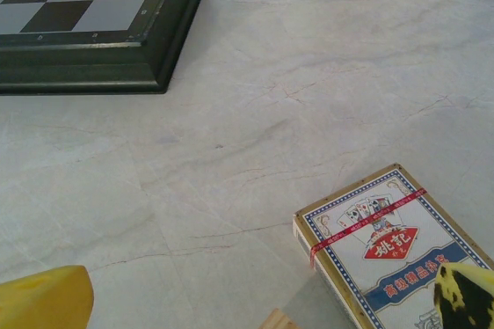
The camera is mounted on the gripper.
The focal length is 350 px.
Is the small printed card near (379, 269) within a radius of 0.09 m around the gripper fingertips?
yes

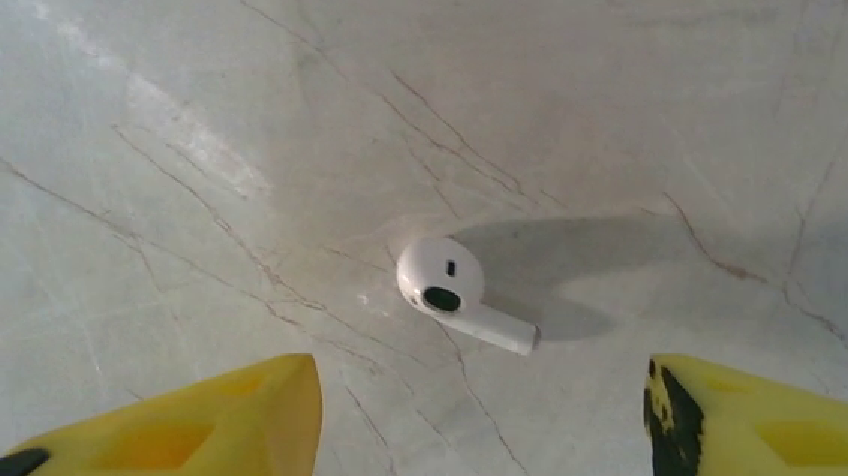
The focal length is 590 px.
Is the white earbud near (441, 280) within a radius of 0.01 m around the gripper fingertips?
no

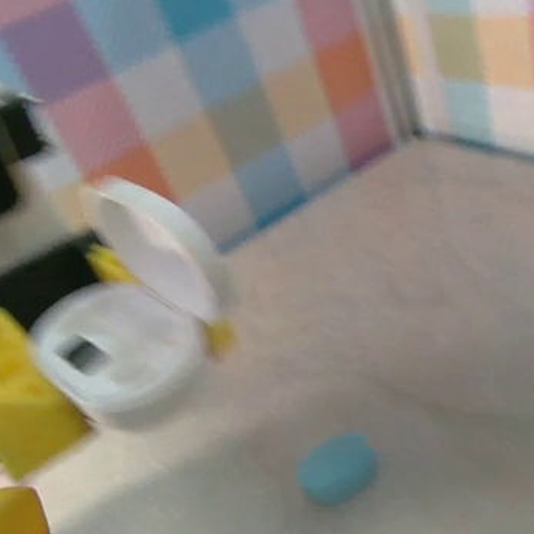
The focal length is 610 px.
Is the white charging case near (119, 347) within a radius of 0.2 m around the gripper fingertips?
yes

